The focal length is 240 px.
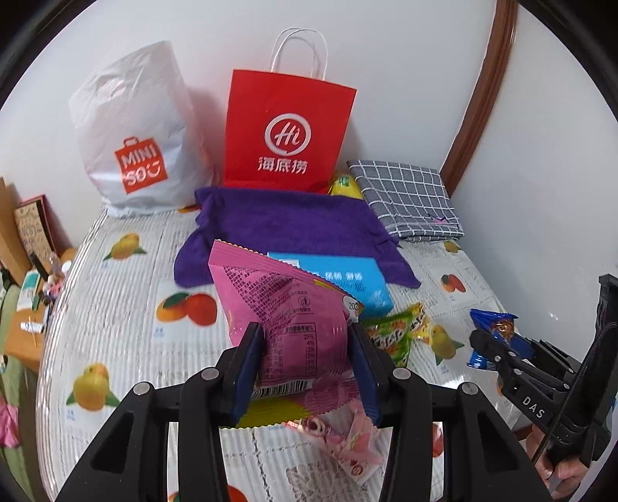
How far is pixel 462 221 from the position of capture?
26.10 inches

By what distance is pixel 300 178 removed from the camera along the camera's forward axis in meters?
0.459

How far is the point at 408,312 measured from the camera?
270 millimetres

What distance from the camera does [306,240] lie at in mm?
418

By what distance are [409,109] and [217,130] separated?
49.2 cm

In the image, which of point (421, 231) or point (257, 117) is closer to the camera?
point (257, 117)

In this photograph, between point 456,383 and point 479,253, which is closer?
point 456,383

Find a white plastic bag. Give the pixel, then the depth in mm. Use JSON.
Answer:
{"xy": [135, 135], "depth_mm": 260}

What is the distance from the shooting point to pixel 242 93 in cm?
30.5

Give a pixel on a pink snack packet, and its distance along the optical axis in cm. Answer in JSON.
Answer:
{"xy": [281, 309], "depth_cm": 11.1}

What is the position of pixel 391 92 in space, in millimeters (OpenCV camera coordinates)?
(216, -439, 444)

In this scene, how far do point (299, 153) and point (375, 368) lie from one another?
16.85 inches

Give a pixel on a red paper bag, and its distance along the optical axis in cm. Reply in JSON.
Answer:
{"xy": [287, 131], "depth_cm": 37.8}

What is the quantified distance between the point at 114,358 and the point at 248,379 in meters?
0.246

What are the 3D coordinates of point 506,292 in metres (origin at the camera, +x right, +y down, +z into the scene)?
(0.608, 0.072, 0.520)

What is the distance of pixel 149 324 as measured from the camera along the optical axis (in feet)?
0.806

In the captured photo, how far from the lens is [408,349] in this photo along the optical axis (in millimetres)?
265

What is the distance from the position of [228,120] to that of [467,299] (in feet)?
1.891

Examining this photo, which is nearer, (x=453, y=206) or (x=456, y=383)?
(x=456, y=383)

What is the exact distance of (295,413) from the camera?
103 mm
